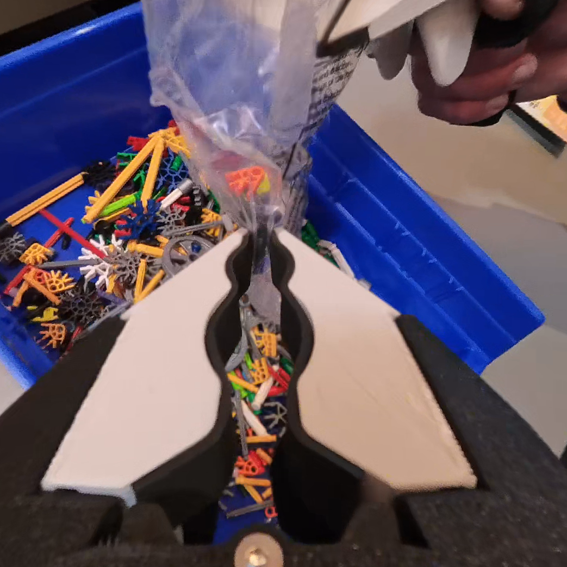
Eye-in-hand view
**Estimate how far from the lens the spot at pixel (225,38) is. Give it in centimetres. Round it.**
12 centimetres

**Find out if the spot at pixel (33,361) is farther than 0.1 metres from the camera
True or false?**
true

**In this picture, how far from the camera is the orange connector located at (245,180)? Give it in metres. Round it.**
0.13 metres

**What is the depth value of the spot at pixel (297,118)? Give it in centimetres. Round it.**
13 centimetres

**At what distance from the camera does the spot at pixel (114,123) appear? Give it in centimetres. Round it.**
29 centimetres

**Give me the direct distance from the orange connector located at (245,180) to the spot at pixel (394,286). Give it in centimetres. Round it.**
20 centimetres

